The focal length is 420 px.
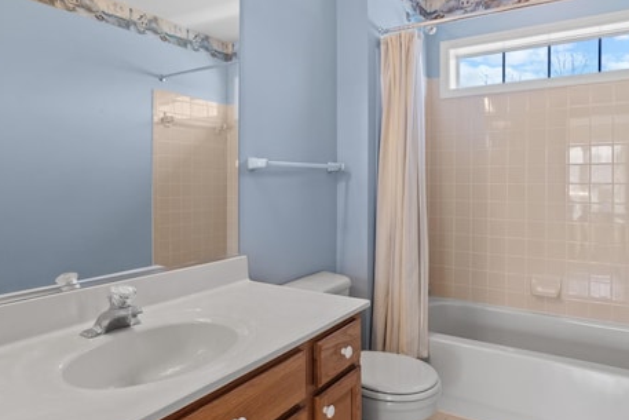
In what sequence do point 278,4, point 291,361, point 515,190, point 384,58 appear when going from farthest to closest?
point 515,190, point 384,58, point 278,4, point 291,361

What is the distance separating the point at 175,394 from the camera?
843 mm

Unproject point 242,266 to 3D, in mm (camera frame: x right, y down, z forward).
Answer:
(-288, 225, 1763)

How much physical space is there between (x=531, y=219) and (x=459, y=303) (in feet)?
2.40

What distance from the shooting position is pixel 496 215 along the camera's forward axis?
9.03 ft

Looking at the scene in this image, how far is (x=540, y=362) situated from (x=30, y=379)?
80.4 inches

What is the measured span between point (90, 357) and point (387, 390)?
42.5 inches

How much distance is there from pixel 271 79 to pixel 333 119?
546 millimetres

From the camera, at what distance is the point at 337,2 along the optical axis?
2301 mm

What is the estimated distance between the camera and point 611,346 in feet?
7.87

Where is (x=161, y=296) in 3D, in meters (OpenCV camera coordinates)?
(-0.50, 0.28, 1.45)

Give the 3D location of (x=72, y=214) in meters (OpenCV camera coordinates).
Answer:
(-0.68, 0.01, 1.23)

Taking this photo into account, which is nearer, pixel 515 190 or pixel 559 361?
pixel 559 361

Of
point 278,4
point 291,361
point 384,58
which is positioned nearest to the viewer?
point 291,361

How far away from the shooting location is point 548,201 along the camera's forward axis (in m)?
2.57

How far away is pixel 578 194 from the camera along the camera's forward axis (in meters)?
2.47

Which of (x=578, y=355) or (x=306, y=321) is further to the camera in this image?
(x=578, y=355)

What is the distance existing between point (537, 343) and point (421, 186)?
1.29 metres

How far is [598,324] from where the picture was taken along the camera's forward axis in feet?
8.02

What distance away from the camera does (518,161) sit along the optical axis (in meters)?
2.65

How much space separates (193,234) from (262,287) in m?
0.33

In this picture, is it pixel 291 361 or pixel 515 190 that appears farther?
pixel 515 190

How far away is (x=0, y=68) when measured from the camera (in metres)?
1.06
